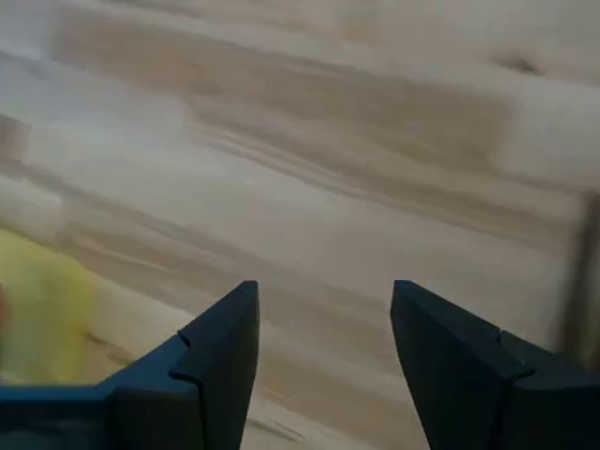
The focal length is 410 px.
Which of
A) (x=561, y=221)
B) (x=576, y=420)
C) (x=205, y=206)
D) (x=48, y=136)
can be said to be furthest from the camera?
(x=48, y=136)

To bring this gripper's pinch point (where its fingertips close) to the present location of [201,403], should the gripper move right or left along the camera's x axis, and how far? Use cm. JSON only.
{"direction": "left", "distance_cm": 2.3}

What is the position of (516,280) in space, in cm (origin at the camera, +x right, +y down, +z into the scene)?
(10.4, 2.7, 19.5)

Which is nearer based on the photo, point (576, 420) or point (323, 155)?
point (576, 420)

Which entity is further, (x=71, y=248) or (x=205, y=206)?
(x=71, y=248)

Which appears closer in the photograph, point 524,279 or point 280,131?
point 524,279

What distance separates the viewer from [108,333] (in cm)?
27.9

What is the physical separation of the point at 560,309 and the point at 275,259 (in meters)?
0.145

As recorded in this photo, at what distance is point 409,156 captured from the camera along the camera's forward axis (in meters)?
0.204

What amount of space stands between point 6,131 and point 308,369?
271 mm

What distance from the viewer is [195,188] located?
0.803ft

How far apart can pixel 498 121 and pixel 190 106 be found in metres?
0.167

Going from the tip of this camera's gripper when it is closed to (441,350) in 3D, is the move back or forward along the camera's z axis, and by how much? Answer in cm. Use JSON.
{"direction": "back", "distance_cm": 3.2}

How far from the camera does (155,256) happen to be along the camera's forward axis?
0.260m

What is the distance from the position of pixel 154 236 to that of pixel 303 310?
10.7cm

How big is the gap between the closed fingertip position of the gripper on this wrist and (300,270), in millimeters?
121

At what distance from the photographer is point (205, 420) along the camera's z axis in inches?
2.34

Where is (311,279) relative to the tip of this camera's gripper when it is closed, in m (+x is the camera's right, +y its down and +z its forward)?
(-0.002, 0.012, 0.119)

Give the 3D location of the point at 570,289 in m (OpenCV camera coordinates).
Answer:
(0.126, 0.030, 0.188)

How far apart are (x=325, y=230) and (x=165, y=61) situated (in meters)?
0.141

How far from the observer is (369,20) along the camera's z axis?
20.3 centimetres

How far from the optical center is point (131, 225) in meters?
0.263

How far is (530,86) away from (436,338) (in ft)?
0.514

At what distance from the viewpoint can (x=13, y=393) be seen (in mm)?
34

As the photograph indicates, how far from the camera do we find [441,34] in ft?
0.635

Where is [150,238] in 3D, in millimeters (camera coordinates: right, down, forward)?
(-96, 8, 259)

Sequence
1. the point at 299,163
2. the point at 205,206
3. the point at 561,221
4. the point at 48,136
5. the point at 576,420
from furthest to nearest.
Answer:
the point at 48,136
the point at 205,206
the point at 299,163
the point at 561,221
the point at 576,420
